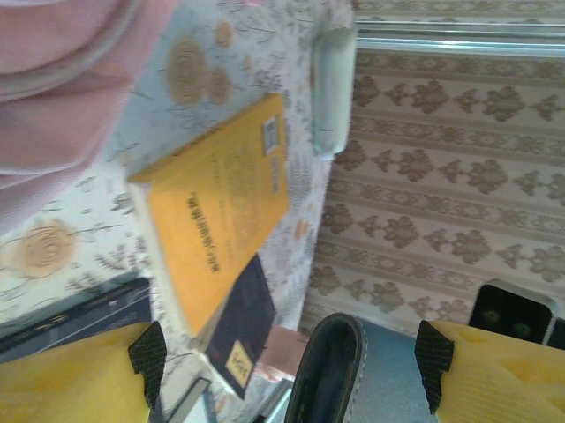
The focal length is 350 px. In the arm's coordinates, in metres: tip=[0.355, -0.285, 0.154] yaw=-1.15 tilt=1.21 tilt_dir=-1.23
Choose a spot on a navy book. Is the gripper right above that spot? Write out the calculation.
Navy book: at (243, 330)
Going straight down, the gripper lands: left of the picture
Offset right in the picture ~ 0.181 m
Offset up in the picture ~ -0.247 m
Picture right, in the arm's axes = (cos(yaw), sin(yaw)) = (cos(-1.15), sin(-1.15)) = (0.408, -0.913)
Picture up, in the arm's axes = (-sin(yaw), cos(yaw)) = (0.913, 0.408)
Move = offset right * picture right + offset up * picture up = 0.181 * (0.408, -0.913) + (-0.247) * (0.913, 0.408) = (-0.152, -0.266) m
Goal = tip + move = (0.355, -0.285) + (-0.152, -0.266) = (0.203, -0.551) m
Length of the move = sqrt((-0.152)**2 + (-0.266)**2) = 0.306 m
Lined up (within 0.02 m)? 0.306 >= 0.02, so no
